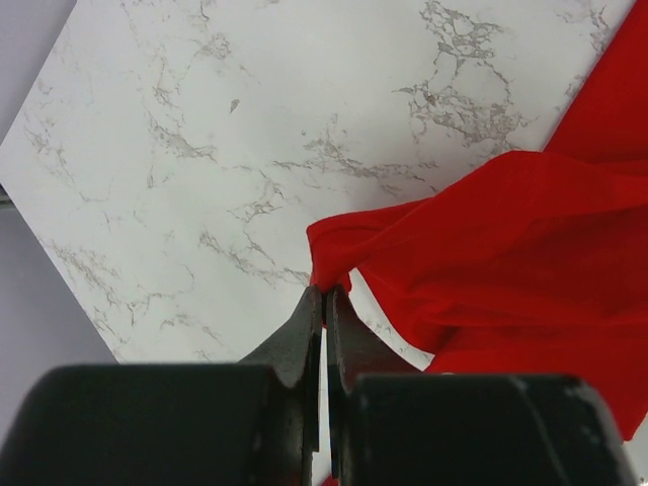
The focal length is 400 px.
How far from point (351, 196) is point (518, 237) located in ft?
0.36

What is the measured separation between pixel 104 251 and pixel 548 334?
390 millimetres

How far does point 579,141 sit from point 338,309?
184mm

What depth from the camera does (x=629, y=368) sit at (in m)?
0.22

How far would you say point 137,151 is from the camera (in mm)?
347

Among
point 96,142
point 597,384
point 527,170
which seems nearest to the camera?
point 527,170

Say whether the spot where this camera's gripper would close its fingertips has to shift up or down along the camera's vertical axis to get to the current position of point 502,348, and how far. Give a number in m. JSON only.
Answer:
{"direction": "down", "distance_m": 0.046}

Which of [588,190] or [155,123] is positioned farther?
[155,123]

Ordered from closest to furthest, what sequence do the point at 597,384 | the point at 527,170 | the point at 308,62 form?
the point at 527,170 < the point at 597,384 < the point at 308,62

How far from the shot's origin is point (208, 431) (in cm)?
3.1

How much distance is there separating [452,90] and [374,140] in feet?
0.18

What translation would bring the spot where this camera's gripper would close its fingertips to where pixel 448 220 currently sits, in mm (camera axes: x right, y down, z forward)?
(67, -32, 70)

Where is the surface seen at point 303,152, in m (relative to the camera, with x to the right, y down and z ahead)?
(-0.019, -0.066, 0.286)

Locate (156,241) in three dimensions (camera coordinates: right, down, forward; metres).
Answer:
(-0.158, -0.003, 0.361)

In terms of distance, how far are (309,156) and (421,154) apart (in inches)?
3.14

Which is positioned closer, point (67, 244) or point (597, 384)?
point (597, 384)

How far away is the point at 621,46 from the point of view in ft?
0.66

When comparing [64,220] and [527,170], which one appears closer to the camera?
[527,170]

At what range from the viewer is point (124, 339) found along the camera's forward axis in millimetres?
409

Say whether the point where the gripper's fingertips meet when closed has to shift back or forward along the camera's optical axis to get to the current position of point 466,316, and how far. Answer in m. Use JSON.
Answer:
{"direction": "forward", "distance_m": 0.097}

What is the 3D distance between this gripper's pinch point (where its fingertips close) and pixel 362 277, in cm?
13.7

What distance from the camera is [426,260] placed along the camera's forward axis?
0.783 feet

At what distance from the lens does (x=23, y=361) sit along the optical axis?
1.332 ft

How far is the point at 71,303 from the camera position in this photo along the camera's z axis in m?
0.47

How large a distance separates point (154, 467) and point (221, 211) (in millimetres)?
309

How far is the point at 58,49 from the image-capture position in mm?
358

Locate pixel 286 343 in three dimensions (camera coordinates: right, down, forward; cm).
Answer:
(-1.0, 2.3, 9.1)
